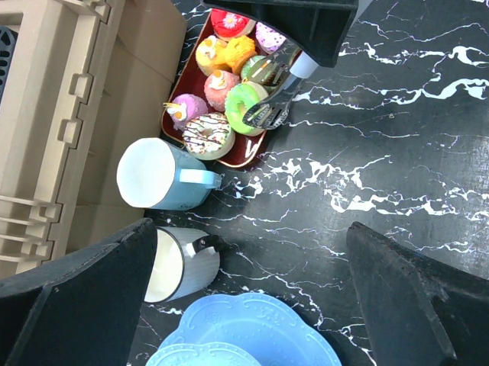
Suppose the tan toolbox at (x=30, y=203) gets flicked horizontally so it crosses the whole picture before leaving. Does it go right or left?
right
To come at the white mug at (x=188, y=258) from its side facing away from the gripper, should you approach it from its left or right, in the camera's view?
left
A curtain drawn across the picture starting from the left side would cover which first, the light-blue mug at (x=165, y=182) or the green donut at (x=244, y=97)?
the light-blue mug
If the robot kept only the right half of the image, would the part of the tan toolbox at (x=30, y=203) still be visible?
no
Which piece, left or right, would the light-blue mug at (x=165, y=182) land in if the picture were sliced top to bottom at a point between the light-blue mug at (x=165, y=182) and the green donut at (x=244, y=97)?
left
